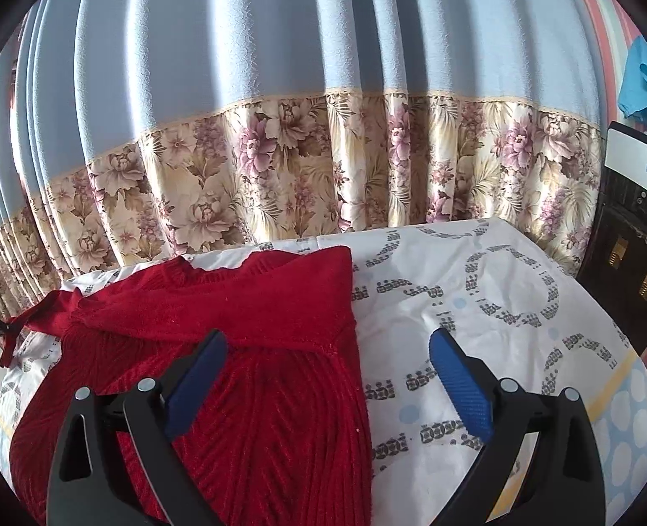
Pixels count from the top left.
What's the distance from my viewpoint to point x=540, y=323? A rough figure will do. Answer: 0.22 m
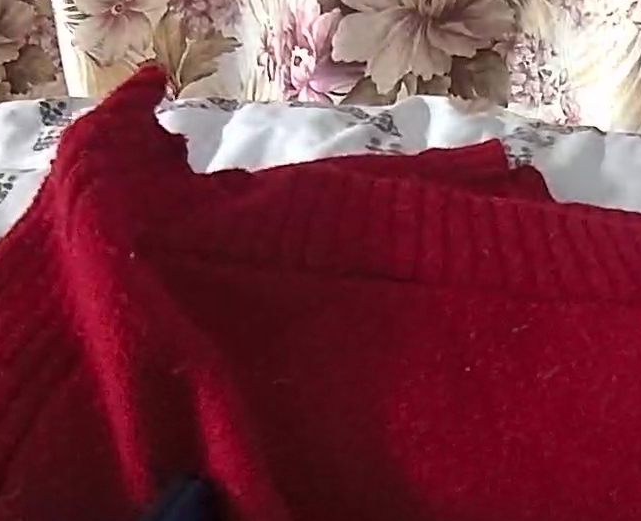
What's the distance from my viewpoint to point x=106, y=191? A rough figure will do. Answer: 0.16 m
